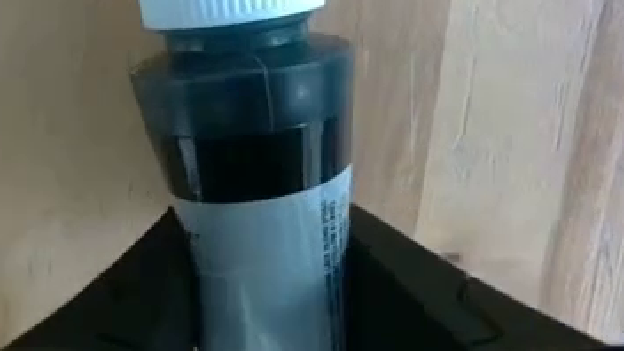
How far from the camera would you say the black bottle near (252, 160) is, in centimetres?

7.9 centimetres

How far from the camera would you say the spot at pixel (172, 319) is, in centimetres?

7.2 centimetres

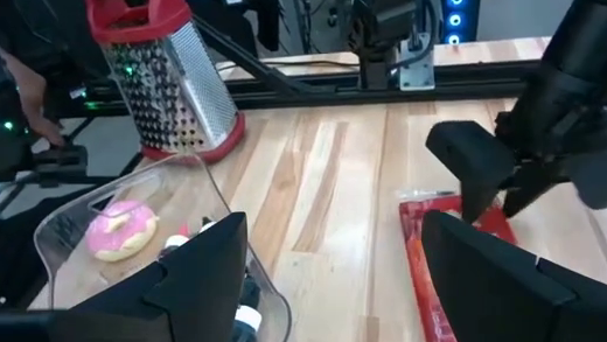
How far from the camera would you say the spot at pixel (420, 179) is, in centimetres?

45.4 centimetres

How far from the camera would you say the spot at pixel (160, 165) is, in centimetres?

57.6 centimetres

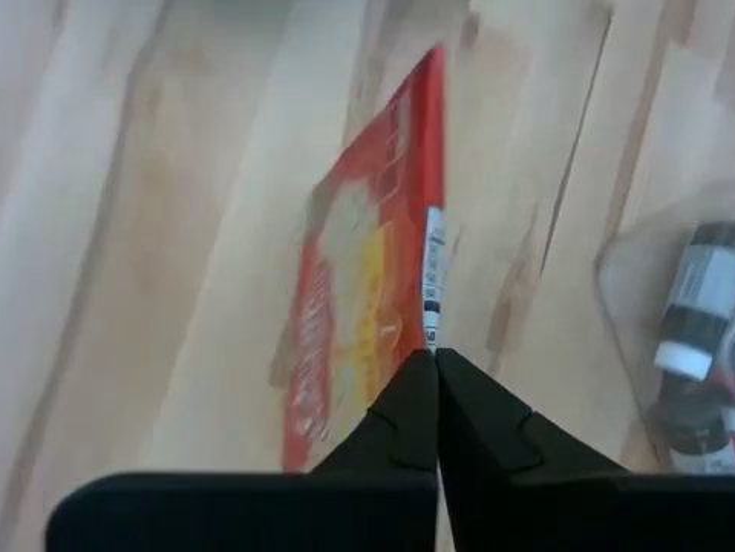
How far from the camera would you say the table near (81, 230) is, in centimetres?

22.7 centimetres

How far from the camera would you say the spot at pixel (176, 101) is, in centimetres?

23.5 centimetres

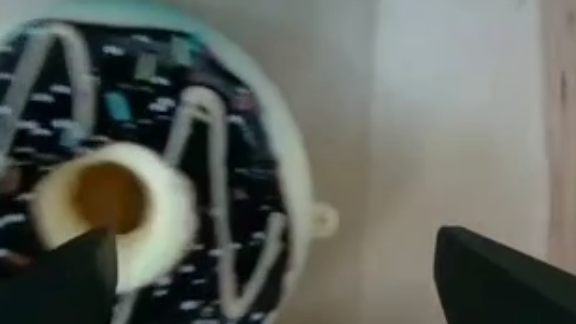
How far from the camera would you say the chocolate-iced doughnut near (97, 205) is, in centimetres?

10.9 centimetres

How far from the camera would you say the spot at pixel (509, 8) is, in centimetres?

13.8 centimetres

